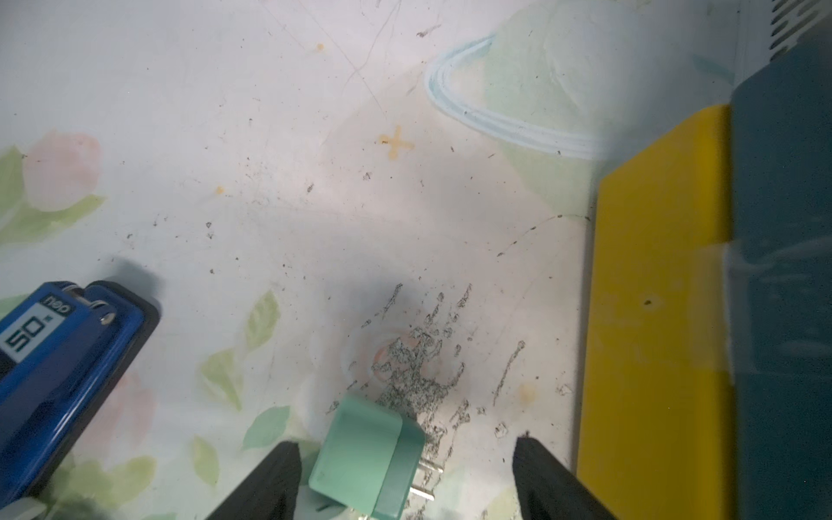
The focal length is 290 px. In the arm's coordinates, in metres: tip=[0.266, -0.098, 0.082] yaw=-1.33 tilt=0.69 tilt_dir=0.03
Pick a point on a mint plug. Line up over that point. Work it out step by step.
Mint plug: at (364, 454)
Spot straight below the gripper: (385, 399)
Offset right in the picture: about -0.012 m
Offset up in the picture: about -0.019 m
Picture right, in the arm's axes = (cos(yaw), sin(yaw)) = (cos(-1.33), sin(-1.33)) = (0.238, -0.971)
Picture up, in the arm's axes = (-sin(yaw), cos(yaw)) = (0.971, 0.238)
Move = offset right * picture right + offset up * picture up = -0.012 * (0.238, -0.971) + (-0.019) * (0.971, 0.238) = (-0.021, 0.007) m
Target = tip + move = (0.266, -0.098) + (-0.021, 0.007) = (0.245, -0.091) m
Distance to move = sqrt((-0.021)^2 + 0.007^2) = 0.022 m
Already lined up (within 0.02 m)? 0.022 >= 0.02, so no
